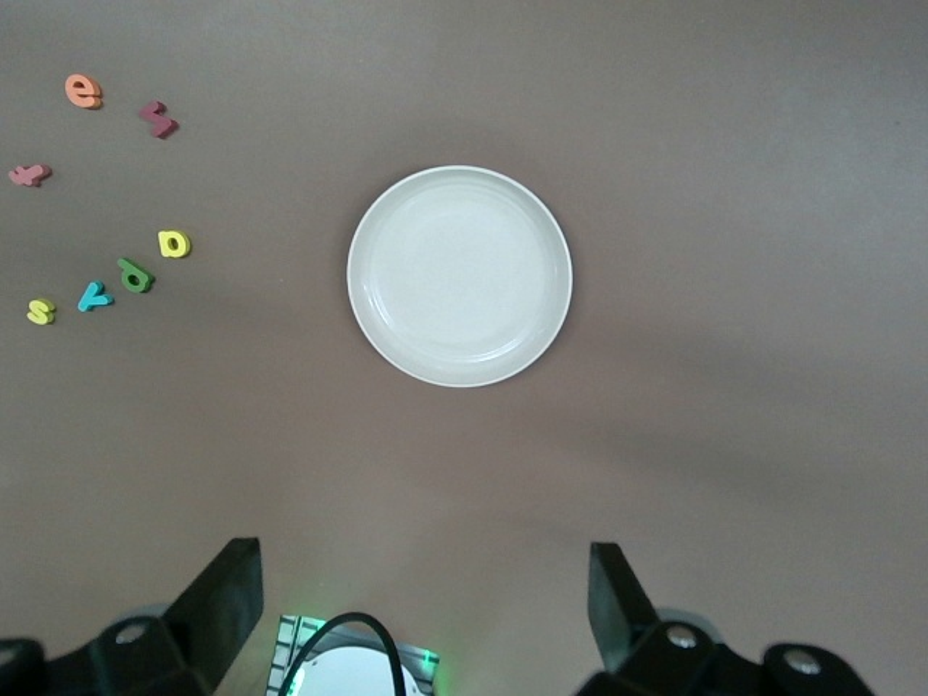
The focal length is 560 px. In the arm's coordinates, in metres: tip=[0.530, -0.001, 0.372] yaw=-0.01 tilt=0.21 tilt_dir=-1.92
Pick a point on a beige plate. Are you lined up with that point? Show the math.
Beige plate: pixel (460, 277)
Spot straight below the gripper: (479, 290)
Gap right in the image ≈ -0.018 m
Gap up in the image ≈ 0.012 m
Image right, in the arm's axes = (cos(yaw), sin(yaw)) = (cos(-0.01), sin(-0.01)) = (1.000, -0.010)
Image up, in the arm's axes = (-sin(yaw), cos(yaw)) = (0.010, 1.000)
Move = gap right * image right + gap up * image up = -0.018 * (1.000, -0.010) + 0.012 * (0.010, 1.000) = (-0.018, 0.012) m
Goal = tip + move = (0.530, -0.001) + (-0.018, 0.012) = (0.512, 0.011) m
Length of the move = sqrt((-0.018)^2 + 0.012^2) = 0.022 m
Lined up (within 0.02 m)? 0.022 >= 0.02, so no
